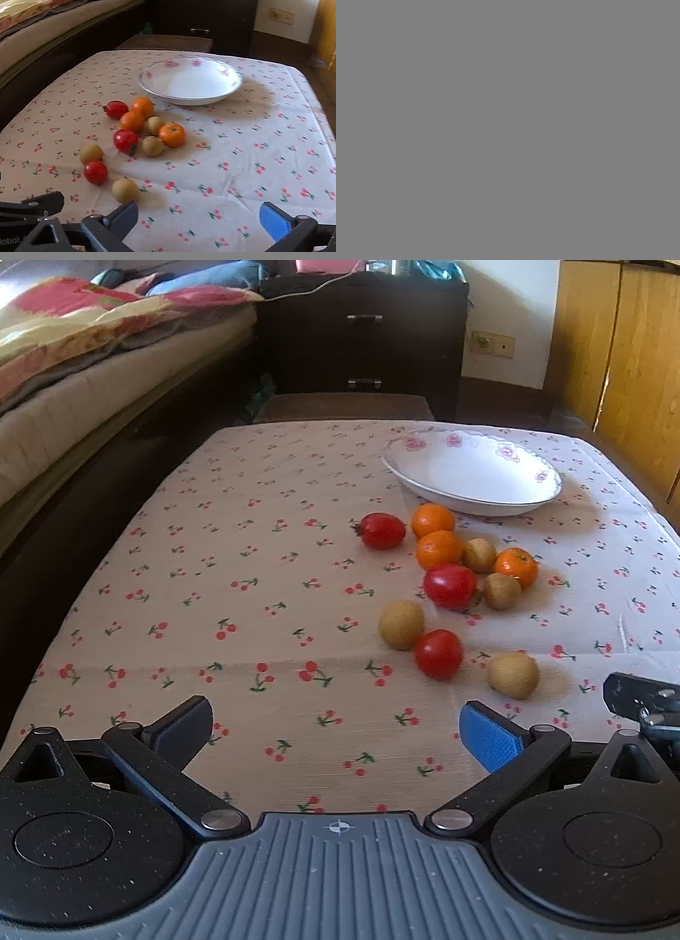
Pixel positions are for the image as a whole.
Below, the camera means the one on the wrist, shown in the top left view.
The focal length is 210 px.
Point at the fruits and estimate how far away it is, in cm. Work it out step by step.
Position in the image: (124, 140)
Edges: (120, 152), (129, 130)
Apparent span = sqrt((129 - 120)^2 + (152 - 130)^2) = 24 px
Real span: about 2.9 cm
Distance = focal length * real span / apparent span = 210 * 2.9 / 24 = 25.4 cm
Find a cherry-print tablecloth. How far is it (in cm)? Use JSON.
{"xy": [253, 157], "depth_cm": 26.3}
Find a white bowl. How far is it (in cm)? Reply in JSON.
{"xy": [191, 82], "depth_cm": 37.8}
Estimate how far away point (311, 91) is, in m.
0.397
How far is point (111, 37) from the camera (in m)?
0.646
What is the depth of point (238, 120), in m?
0.312
